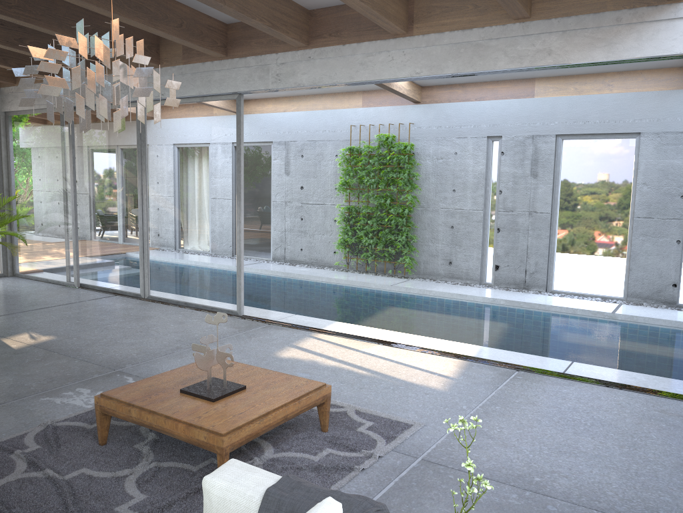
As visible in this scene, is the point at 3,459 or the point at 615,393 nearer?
the point at 3,459

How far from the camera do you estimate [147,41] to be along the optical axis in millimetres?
7403

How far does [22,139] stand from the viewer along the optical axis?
9.58 metres

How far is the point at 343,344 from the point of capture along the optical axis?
6.28m

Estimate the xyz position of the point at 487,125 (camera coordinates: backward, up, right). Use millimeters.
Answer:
(-9712, 2152, 2404)

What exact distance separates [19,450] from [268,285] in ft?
21.2

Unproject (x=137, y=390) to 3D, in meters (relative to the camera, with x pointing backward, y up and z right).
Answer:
(-3.81, -0.86, -1.31)

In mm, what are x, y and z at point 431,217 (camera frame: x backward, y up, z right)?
(-10406, 686, 1578)

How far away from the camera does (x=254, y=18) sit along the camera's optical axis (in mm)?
5599

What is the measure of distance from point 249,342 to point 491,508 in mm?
3626

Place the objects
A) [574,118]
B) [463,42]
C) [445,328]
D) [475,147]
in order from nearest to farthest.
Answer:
[463,42] → [445,328] → [574,118] → [475,147]

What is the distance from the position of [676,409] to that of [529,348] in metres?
1.97

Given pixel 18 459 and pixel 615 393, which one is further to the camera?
pixel 615 393

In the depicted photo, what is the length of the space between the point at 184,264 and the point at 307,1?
12.3 ft

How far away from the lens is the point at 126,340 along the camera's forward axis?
20.5 feet

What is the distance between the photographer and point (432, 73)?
18.5 ft

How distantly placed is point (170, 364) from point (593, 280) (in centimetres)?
661

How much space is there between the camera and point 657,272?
8578 millimetres

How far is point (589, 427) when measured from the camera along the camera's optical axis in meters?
4.24

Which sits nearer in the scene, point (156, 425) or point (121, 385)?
point (156, 425)

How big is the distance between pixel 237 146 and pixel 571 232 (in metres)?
5.35

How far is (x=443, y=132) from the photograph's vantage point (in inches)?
399

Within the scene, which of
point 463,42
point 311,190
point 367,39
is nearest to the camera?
point 463,42
